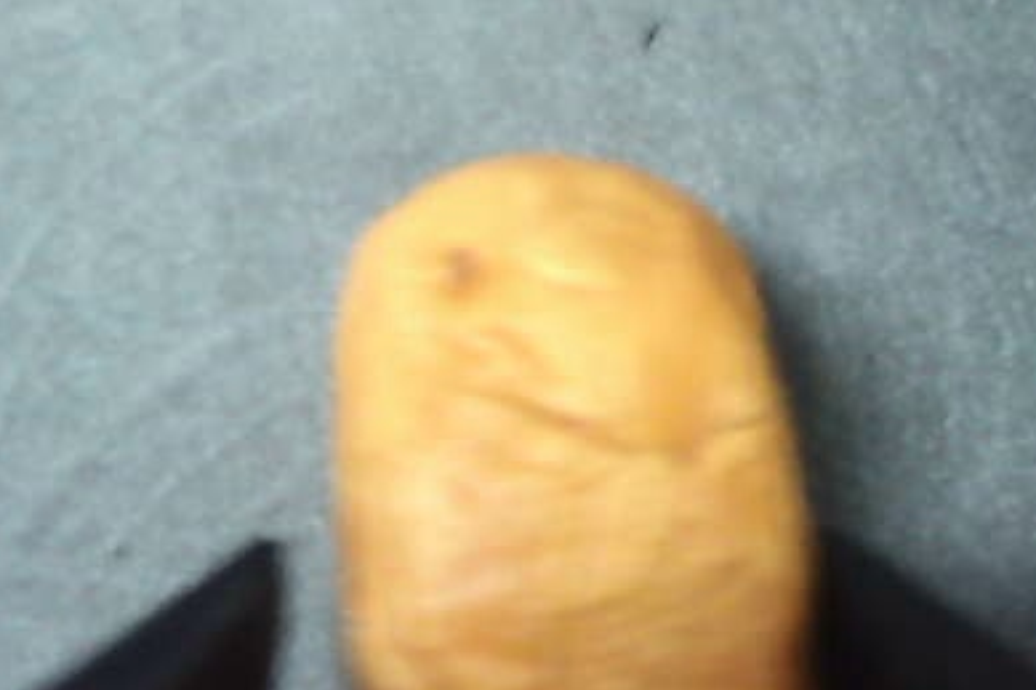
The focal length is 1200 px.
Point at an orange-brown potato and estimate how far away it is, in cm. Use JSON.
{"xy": [579, 536], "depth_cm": 10.4}
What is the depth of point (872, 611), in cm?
10.2
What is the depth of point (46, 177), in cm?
16.7
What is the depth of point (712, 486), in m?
0.11
